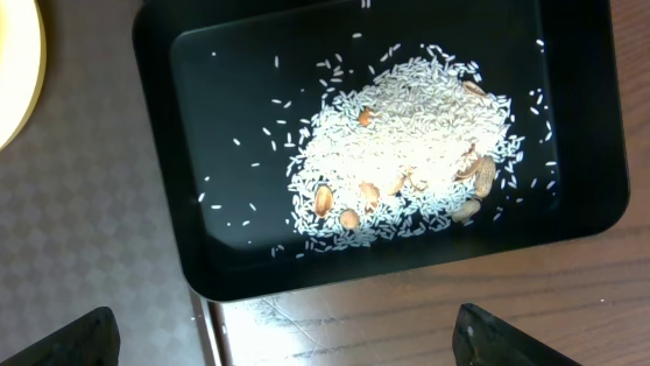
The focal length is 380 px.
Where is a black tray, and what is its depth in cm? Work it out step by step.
Location: (171, 168)
Opposite edges: (158, 151), (619, 101)
Size in pixels = √((619 − 158)² + (151 − 101)²) = 464 px
True size ≈ 27.4 cm
Distance from the camera = focal length × true size / size in pixels = 380 × 27.4 / 464 = 22.4 cm
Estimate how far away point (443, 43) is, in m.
0.252
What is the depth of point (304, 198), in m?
0.262
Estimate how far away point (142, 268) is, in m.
0.270
